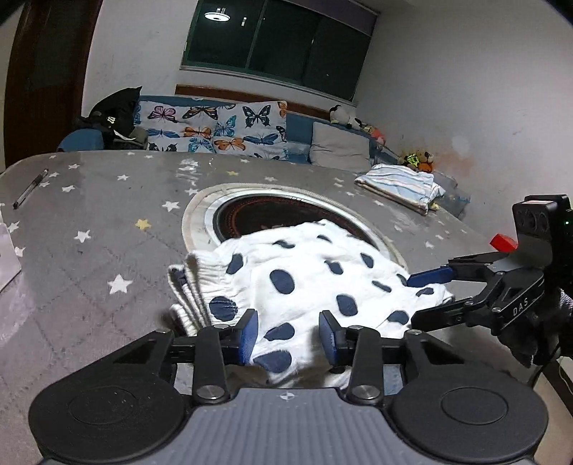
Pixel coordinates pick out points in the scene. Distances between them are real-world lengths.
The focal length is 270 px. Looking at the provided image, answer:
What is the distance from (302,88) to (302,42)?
2.030 feet

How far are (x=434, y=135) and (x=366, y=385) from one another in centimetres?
254.9

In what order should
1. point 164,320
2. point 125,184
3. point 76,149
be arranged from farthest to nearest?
point 76,149 > point 125,184 > point 164,320

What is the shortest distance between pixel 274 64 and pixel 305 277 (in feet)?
9.792

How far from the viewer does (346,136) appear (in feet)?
7.097

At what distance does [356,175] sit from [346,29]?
2.919m

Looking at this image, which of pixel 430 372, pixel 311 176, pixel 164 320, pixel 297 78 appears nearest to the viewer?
pixel 430 372

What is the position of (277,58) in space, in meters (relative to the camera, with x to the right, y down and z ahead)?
(-0.119, -2.097, 2.348)

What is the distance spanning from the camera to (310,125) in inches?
82.15

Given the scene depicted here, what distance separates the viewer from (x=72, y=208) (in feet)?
0.870

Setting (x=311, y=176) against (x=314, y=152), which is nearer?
(x=311, y=176)

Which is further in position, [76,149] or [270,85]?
[270,85]

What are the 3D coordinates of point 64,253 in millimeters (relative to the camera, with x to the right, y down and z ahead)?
(-229, 2, 202)

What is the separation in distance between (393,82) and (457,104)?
0.894 metres

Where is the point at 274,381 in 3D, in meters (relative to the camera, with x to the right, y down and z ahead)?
(-0.008, 0.070, 0.130)

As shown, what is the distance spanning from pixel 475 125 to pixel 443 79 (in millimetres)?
587

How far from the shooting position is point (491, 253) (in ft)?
0.796

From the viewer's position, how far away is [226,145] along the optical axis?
5.751 feet

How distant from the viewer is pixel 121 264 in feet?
0.719

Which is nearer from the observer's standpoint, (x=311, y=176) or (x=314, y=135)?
(x=311, y=176)

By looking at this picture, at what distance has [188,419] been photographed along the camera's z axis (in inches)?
1.96

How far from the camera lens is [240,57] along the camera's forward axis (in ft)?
7.236

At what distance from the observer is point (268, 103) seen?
180.7cm
